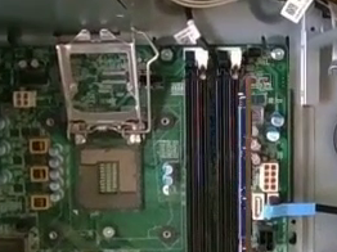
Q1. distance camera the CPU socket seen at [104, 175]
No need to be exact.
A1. 33 cm

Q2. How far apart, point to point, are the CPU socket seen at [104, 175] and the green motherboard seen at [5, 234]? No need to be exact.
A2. 8 cm

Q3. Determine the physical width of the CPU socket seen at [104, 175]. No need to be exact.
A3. 4 cm

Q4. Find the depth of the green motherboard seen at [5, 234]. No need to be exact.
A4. 33 cm

